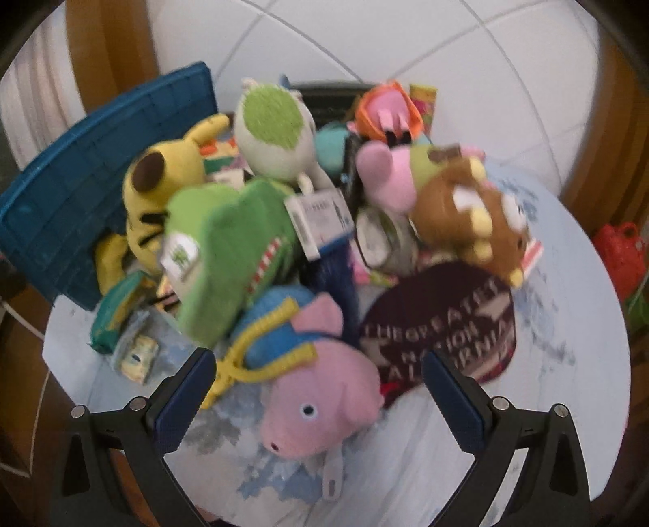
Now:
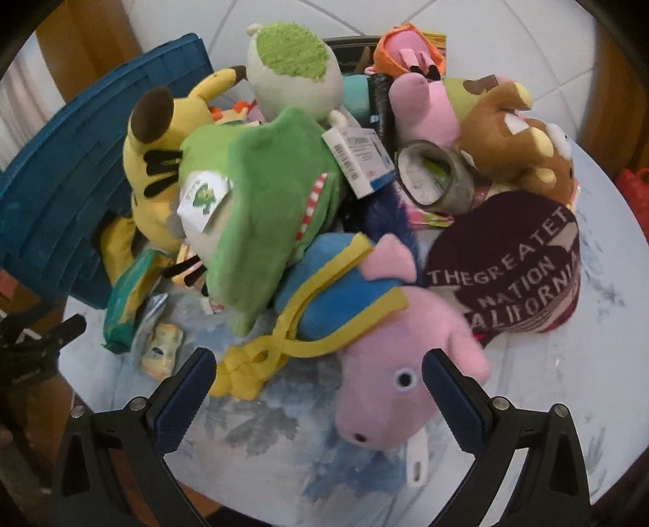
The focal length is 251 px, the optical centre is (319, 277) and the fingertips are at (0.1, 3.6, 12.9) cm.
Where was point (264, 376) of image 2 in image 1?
[217, 392]
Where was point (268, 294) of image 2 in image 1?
[223, 331]
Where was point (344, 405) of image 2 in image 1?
[267, 423]
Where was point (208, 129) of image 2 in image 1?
[190, 193]
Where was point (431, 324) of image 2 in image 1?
[330, 374]
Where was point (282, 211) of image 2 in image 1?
[236, 274]
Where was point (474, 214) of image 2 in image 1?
[412, 279]
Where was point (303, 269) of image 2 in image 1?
[251, 316]
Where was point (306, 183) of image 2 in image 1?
[259, 251]
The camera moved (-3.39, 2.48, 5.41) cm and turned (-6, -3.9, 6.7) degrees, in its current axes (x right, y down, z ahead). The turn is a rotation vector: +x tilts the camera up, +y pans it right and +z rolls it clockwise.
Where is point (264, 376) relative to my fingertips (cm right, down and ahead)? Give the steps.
Same point in image 1: (217, 392)
Lens distortion: too large to triangulate
Estimated depth ≈ 19.2 cm
Right of the camera ≈ -4.5 cm
Down from the camera ≈ 8.2 cm
Offset = (right, down, depth) - fingertips = (-4.5, 8.2, 19.2) - (0.1, 3.6, 12.9) = (-4.6, 4.6, 6.3) cm
Is that point where the fingertips would close? no
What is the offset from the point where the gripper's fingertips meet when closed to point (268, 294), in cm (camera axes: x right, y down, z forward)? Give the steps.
Same point in image 1: (223, 331)
Lens distortion: too large to triangulate
Estimated depth ≈ 16.6 cm
Right of the camera = (x - centre x) · depth / focal length = (268 - 319) · 16.6 / 251 = -3.4 cm
Down from the camera = (y - centre y) · depth / focal length = (294 - 277) · 16.6 / 251 = 1.1 cm
Offset = (right, down, depth) - fingertips = (-3.4, 1.1, 16.6) - (0.1, 3.6, 12.9) = (-3.5, -2.5, 3.7) cm
Is that point where the fingertips would close? no
